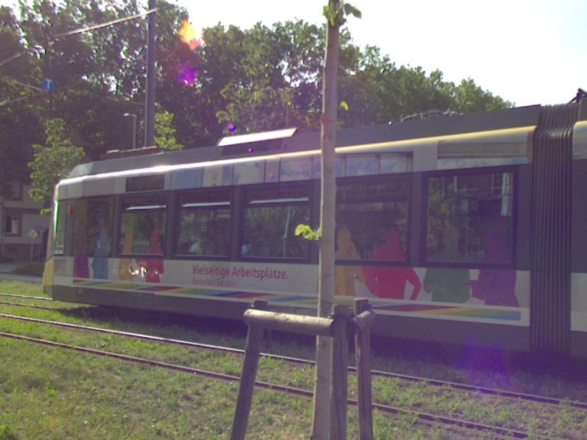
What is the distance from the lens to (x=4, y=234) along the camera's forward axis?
5452cm

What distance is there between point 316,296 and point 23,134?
163ft

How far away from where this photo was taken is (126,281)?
13618mm

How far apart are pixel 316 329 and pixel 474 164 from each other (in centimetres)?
339

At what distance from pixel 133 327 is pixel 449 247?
7.08 meters

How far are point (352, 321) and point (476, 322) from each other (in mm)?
1937

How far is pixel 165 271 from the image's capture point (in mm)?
12738

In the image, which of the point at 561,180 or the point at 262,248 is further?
the point at 262,248

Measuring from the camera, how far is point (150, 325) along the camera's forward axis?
1370 cm

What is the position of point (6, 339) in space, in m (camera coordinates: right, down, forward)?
(-4.72, 1.91, 11.35)

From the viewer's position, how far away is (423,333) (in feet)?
29.7

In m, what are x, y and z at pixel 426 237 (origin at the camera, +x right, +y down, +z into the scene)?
(1.79, 0.23, 9.12)

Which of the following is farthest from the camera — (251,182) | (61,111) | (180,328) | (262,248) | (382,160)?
(61,111)

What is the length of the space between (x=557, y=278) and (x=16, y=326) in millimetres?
10234

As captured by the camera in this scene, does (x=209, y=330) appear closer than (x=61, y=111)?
Yes

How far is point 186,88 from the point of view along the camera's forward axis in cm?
7006

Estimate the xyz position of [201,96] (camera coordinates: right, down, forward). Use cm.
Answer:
(-813, -1070, 6122)

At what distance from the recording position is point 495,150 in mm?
8547

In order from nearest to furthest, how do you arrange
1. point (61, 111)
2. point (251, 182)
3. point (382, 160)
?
point (382, 160)
point (251, 182)
point (61, 111)

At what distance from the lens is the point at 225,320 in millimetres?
11537

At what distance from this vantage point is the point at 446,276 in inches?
349

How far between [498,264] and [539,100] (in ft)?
7.57

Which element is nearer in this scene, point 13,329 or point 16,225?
point 13,329
